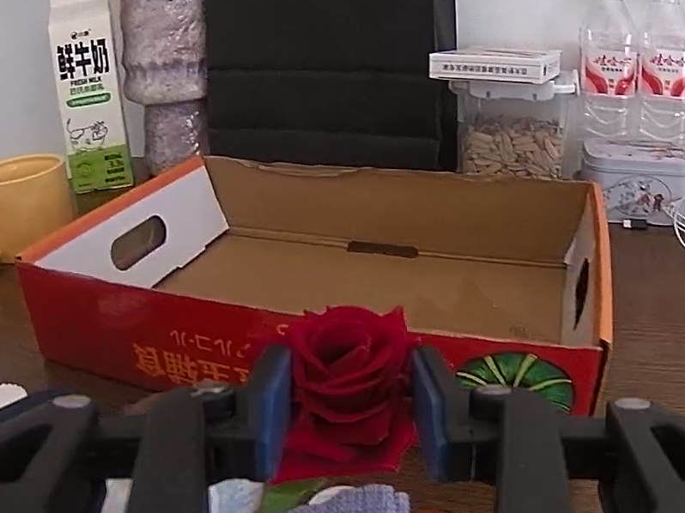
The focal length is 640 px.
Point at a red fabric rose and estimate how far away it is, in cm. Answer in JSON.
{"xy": [352, 421], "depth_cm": 13.2}
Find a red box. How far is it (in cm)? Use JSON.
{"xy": [176, 262], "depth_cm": 49.0}
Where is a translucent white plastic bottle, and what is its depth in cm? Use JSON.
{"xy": [609, 33], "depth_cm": 60.4}
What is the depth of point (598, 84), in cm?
60.0
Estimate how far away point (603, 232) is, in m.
0.355
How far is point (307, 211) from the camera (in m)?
0.527
